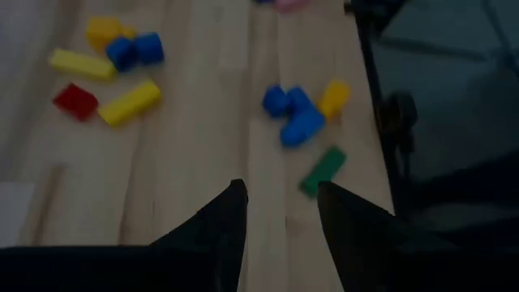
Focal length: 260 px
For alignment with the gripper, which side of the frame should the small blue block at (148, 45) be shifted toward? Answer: right
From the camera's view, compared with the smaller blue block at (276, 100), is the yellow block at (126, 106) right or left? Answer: left
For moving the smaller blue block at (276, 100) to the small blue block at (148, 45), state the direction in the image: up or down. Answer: up
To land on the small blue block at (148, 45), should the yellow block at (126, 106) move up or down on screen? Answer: up
